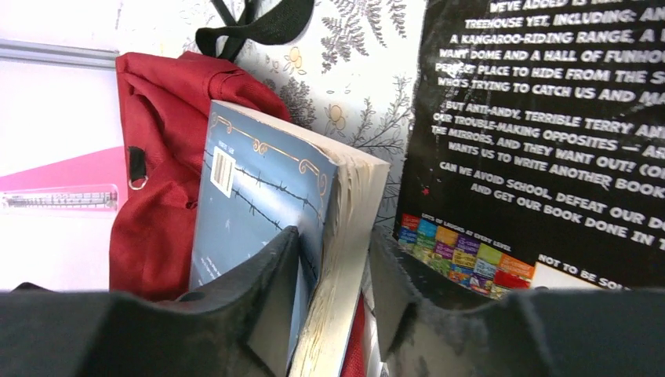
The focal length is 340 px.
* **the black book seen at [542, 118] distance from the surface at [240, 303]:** 102 mm.
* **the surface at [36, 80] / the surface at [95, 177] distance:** 360 mm.
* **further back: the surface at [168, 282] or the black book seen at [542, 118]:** The surface at [168, 282].
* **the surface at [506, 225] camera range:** 118 mm.
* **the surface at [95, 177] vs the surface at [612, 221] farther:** The surface at [95, 177].
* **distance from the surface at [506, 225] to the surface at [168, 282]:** 242 mm.
